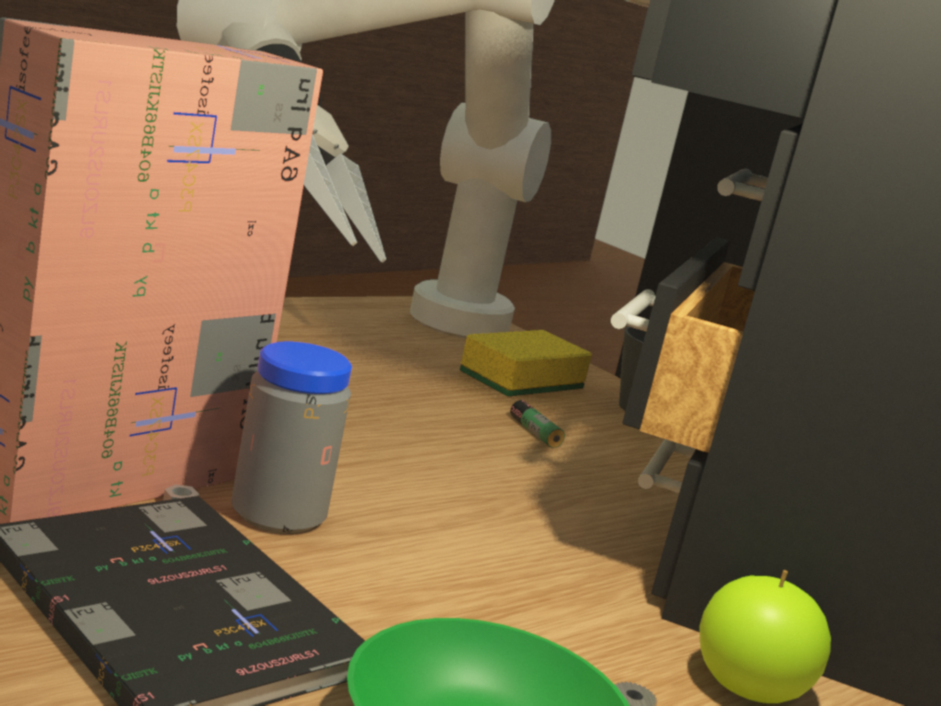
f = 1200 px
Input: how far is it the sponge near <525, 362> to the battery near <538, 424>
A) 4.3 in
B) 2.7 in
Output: A)
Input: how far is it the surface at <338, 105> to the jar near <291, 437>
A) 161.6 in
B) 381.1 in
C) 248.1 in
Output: A)
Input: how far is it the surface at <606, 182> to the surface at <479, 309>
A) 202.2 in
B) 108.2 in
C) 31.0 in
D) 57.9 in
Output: A)
